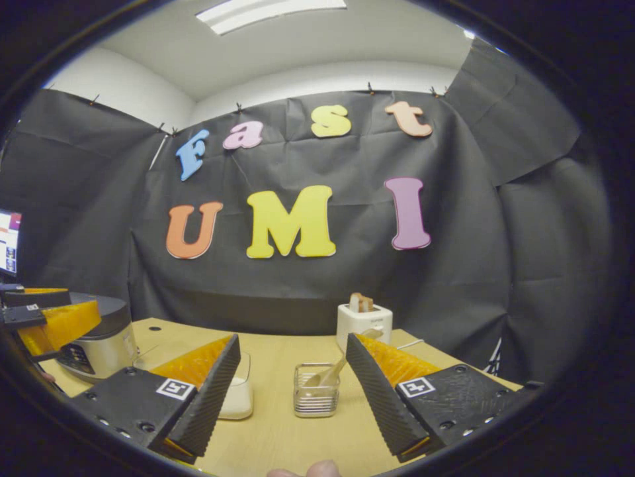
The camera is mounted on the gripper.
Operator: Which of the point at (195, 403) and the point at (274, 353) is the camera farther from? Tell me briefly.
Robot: The point at (274, 353).
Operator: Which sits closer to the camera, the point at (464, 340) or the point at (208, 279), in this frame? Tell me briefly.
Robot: The point at (464, 340) is nearer the lens.
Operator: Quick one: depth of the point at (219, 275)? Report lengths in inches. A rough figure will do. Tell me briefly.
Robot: About 33 inches.
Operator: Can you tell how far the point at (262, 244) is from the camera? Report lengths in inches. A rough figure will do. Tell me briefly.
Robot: 33 inches or so.
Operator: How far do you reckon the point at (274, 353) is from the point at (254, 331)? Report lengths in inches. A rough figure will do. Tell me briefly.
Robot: 9 inches or so.
